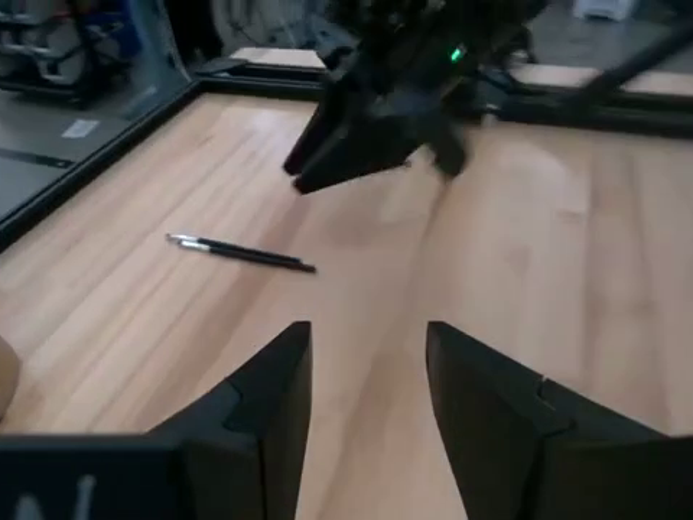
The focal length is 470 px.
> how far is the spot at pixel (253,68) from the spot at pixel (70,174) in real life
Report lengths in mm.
~315 millimeters
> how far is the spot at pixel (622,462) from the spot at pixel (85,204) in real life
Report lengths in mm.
~545 millimeters
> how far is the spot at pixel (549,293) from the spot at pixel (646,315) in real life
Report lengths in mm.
~66 millimeters
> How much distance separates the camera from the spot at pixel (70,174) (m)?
~0.508 meters
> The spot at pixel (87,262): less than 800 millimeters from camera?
yep
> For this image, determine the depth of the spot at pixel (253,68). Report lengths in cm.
~69.4 centimeters
